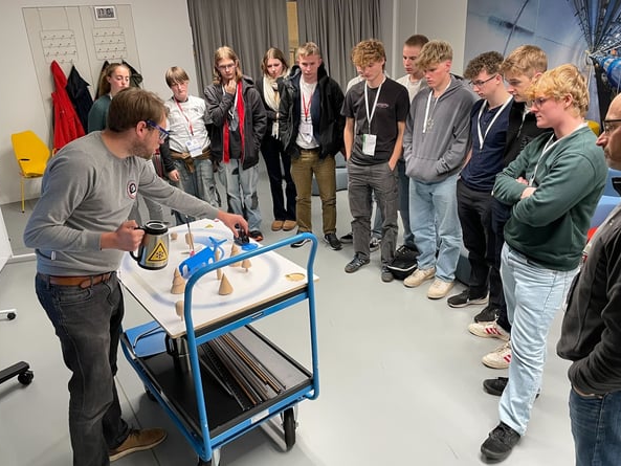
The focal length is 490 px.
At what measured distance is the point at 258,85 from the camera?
4238mm

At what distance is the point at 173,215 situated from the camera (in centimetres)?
466

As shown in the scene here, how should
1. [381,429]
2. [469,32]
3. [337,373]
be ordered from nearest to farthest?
[381,429], [337,373], [469,32]

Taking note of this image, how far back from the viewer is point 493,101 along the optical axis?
2536 mm

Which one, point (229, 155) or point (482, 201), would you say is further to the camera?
point (229, 155)

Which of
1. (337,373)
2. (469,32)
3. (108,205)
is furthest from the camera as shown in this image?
(469,32)

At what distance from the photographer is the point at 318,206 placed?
16.7ft

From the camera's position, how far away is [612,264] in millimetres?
1112

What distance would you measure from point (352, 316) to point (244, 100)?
1984 millimetres

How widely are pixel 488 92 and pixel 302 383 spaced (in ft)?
5.70

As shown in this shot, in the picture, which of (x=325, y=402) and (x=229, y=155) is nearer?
(x=325, y=402)

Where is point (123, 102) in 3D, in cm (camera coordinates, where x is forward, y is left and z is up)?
(162, 62, 43)

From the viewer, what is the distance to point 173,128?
3.87 metres

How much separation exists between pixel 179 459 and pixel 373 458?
82 cm

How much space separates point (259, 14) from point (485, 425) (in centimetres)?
563

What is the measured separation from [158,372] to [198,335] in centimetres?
60

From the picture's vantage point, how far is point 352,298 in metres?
3.30

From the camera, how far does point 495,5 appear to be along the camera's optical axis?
5166mm

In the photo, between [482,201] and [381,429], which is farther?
[482,201]

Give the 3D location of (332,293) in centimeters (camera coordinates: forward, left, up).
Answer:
(338, -15, -42)

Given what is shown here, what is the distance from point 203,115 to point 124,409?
2.38 metres

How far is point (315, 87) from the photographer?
3.77 m

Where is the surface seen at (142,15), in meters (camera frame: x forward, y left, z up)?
(5.68, 1.95, 2.53)
